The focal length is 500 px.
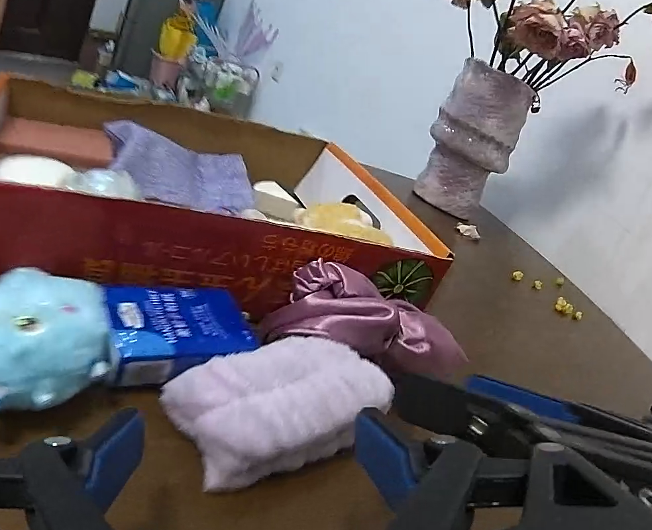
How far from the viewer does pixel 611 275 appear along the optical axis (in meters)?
0.70

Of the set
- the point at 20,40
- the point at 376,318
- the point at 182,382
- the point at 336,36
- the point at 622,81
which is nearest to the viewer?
the point at 182,382

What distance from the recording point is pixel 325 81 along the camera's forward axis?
1572mm

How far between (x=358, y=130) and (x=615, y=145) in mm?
803

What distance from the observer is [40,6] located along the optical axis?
3439 mm

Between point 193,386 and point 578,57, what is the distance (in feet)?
2.14

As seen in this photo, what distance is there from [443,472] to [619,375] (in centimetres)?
53.4

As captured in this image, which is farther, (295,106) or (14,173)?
(295,106)

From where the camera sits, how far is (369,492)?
0.713 feet

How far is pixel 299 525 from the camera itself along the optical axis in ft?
0.61

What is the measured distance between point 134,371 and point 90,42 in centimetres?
460.3

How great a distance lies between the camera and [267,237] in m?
0.26

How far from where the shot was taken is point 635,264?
0.67 meters

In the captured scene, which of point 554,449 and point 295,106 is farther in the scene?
point 295,106

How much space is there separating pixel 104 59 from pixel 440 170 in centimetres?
319.0

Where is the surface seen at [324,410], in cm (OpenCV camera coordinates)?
(0.0, 6.0, 20.1)

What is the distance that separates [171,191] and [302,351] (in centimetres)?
20.6

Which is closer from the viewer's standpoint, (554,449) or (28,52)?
(554,449)

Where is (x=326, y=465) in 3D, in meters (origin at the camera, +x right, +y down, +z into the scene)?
(0.002, 0.095, 0.223)

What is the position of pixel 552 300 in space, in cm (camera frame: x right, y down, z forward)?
(30.7, 4.3, 61.5)

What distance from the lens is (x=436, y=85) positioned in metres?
1.13

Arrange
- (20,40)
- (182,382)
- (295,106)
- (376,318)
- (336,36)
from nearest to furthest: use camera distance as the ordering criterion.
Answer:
(182,382) < (376,318) < (336,36) < (295,106) < (20,40)

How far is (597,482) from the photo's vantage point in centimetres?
7.6
